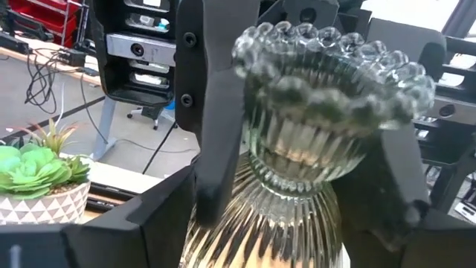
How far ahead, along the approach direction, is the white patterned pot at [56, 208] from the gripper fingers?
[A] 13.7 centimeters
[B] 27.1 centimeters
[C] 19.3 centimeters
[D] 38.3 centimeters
C
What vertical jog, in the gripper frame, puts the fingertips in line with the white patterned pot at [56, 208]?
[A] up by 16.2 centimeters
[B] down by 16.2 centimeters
B
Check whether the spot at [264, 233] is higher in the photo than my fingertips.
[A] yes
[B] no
B
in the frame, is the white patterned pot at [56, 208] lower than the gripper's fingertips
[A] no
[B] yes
B
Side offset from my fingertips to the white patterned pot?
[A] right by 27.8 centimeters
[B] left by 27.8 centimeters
B
